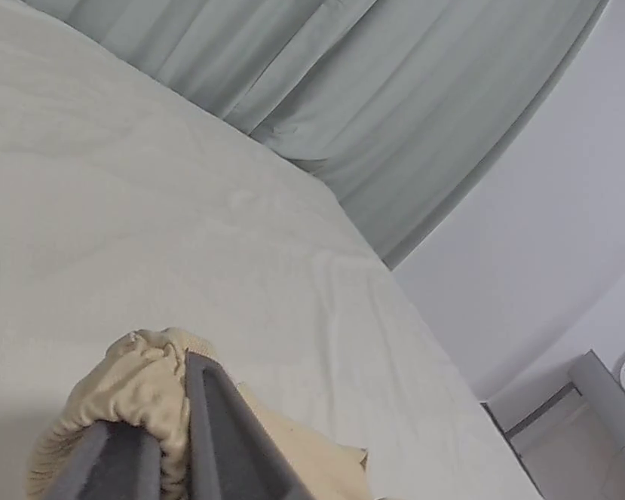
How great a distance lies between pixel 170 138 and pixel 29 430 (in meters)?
0.678

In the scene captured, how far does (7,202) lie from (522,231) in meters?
2.188

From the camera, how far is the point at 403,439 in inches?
24.13

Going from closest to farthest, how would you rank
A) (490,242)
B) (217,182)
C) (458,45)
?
1. (217,182)
2. (458,45)
3. (490,242)

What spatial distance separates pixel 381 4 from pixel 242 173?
0.837 metres

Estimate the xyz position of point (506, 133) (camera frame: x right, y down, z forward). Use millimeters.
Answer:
(1047, -551, 2025)

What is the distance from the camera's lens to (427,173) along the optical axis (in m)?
1.938

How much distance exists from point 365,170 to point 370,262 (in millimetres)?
600

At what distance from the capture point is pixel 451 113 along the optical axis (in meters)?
1.746

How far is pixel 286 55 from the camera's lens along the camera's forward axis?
1.194 meters

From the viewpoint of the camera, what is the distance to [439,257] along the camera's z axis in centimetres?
219.3

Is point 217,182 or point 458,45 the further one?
point 458,45

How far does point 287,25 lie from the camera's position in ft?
3.789

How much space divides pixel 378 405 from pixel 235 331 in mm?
285

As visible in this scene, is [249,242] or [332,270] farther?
[332,270]

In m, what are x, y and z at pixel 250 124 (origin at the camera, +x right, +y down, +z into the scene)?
(-0.205, -0.441, 1.333)

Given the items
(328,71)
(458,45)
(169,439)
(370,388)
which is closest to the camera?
(169,439)

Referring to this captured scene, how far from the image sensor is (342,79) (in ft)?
4.494

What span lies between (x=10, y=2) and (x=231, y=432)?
105.0 cm

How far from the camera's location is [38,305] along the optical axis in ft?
0.893

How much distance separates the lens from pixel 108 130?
22.49 inches

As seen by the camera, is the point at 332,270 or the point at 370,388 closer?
the point at 370,388

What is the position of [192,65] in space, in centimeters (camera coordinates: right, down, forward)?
(-36.1, -58.7, 112.1)
